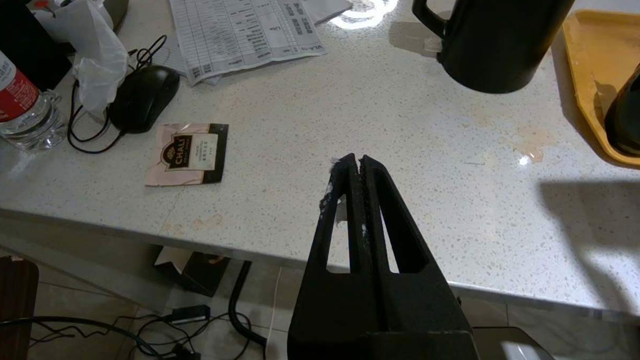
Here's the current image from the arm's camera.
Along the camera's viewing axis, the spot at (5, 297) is 39.2 centimeters out.
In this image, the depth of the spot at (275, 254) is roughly 35.7 centimeters.
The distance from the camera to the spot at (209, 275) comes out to 114.7 centimeters.
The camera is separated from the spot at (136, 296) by 102.5 centimeters.
